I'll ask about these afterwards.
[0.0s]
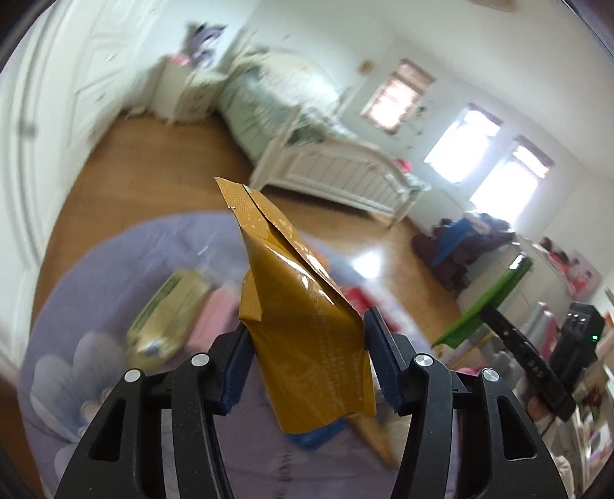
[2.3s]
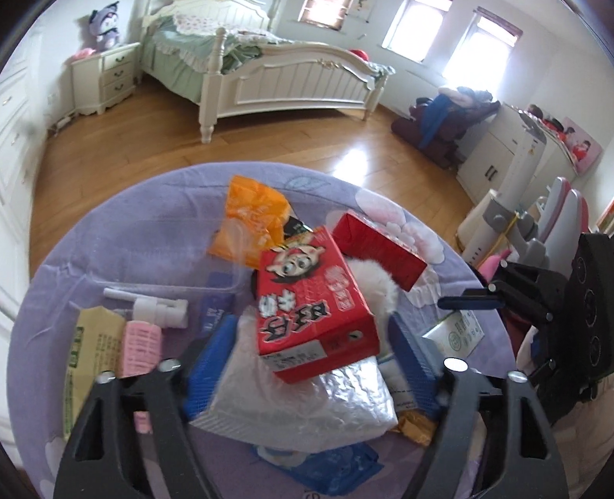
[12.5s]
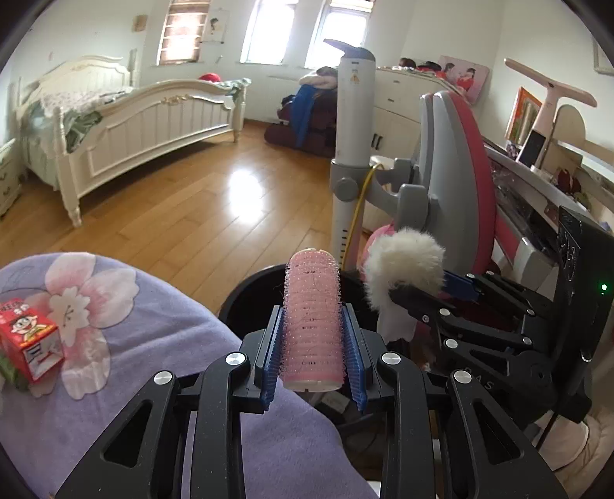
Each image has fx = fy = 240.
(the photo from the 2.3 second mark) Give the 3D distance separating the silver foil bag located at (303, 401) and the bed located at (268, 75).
Looks like 5.3 feet.
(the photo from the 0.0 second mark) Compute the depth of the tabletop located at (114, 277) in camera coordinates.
Somewhere near 0.6 feet.
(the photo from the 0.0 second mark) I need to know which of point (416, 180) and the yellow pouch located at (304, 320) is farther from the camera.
Point (416, 180), it's more distant.
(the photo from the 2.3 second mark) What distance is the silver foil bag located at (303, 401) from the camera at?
I'd say 0.3 feet.
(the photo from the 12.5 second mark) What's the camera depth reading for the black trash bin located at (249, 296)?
The camera is 1.1 feet from the black trash bin located at (249, 296).
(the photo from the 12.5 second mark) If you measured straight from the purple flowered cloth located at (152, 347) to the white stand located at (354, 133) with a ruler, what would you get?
The distance is about 1.6 feet.
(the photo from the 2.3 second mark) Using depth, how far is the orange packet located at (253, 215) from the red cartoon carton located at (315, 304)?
Roughly 0.4 feet.
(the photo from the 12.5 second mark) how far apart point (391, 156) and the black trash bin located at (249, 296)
Approximately 6.4 feet.
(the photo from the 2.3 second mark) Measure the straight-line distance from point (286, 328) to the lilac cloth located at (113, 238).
~0.6 feet
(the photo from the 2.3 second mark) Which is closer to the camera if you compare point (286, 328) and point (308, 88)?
Point (286, 328) is nearer the lens.
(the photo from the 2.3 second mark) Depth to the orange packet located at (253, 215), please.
About 0.6 feet from the camera.
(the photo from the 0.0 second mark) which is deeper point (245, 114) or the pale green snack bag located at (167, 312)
That would be point (245, 114).
